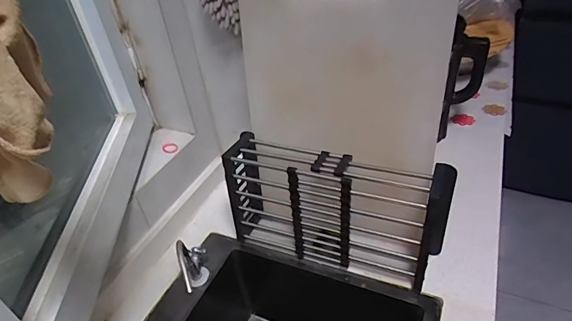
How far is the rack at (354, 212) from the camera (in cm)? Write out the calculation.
Endpoints: (225, 182), (446, 228)
Real span: about 38.8 cm
Span in pixels = sqrt((446 - 225)^2 + (228 - 182)^2) = 226 px
Focal length: about 400 px
Depth = focal length * real span / span in pixels = 400 * 38.8 / 226 = 68.7 cm
